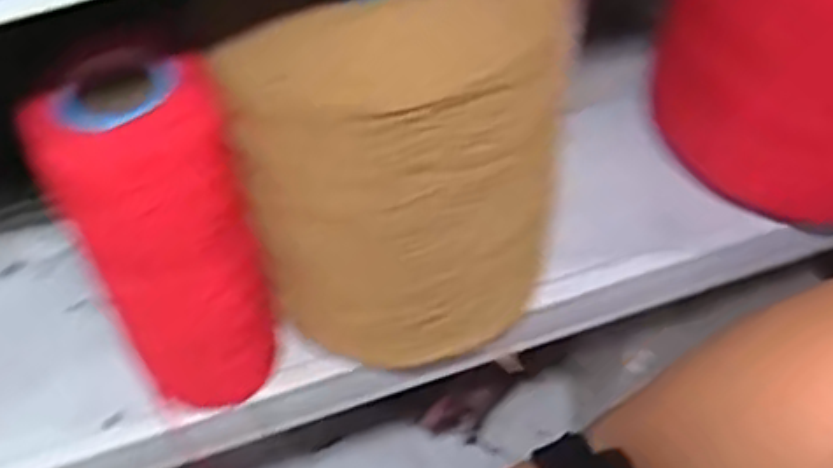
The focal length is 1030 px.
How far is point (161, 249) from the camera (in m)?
0.68
